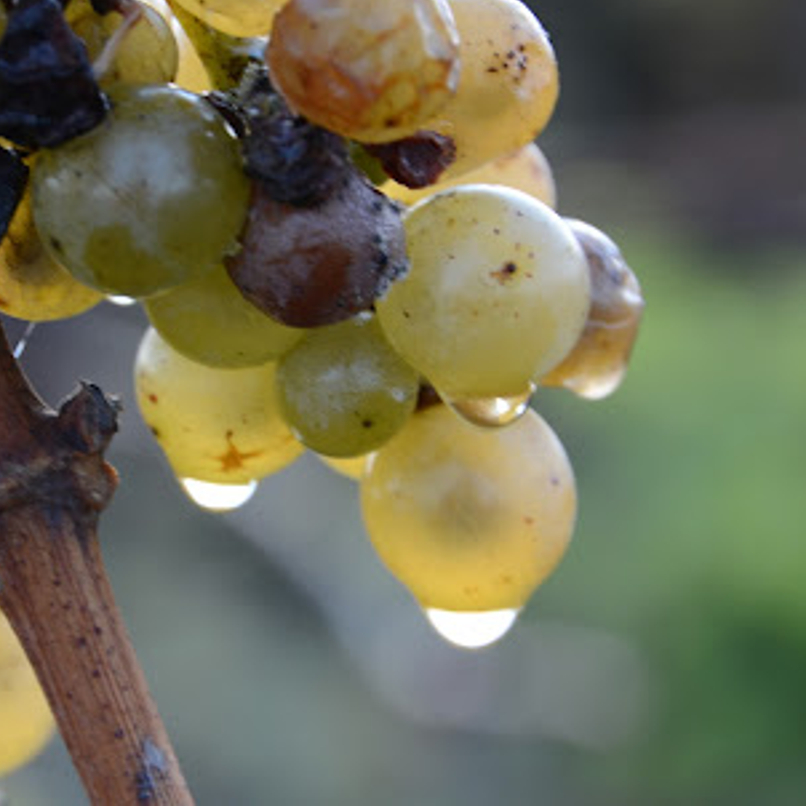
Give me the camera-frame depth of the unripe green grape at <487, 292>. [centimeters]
13.3
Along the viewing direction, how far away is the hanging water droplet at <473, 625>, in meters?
0.150
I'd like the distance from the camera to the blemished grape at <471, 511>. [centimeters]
14.4
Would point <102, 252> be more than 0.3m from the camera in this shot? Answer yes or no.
no
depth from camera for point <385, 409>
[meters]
0.139
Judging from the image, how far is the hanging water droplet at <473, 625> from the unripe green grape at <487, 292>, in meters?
0.028
